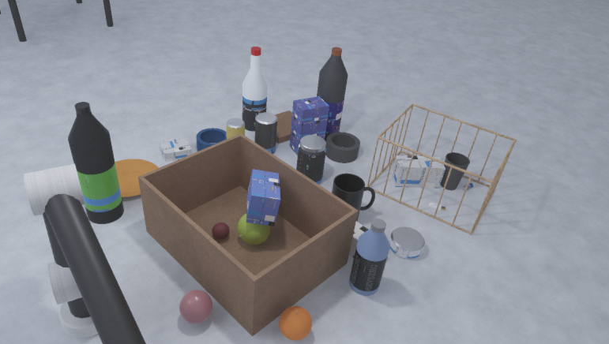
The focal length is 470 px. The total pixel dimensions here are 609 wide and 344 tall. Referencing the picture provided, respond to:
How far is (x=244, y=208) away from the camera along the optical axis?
4.095 feet

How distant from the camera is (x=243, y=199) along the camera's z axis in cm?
127.9

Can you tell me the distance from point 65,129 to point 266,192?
807 mm

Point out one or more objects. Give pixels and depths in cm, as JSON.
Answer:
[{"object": "box", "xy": [417, 172], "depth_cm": 136.2}, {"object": "jar", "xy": [311, 157], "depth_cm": 128.8}, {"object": "bottle", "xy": [95, 166], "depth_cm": 105.8}]

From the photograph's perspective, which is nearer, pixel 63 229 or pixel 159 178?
pixel 63 229

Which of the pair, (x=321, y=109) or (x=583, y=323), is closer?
(x=583, y=323)

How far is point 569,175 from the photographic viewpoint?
152.3 cm

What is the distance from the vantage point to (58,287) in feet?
2.714

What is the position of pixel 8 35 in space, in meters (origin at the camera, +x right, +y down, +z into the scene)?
(-1.279, -0.588, 2.009)

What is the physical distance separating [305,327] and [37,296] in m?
0.567

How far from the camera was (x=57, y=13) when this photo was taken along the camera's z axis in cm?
226.4

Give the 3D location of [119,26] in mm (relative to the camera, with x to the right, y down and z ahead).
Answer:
(-872, -687, 2204)

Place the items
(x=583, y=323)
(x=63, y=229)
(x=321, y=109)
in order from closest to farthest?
(x=63, y=229) < (x=583, y=323) < (x=321, y=109)

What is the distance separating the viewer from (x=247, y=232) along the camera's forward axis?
1098mm

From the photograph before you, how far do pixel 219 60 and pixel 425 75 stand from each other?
35.24 inches

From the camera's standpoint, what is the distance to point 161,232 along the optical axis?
3.550 ft

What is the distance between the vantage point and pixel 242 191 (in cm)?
130.6

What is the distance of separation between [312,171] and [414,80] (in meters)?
0.903
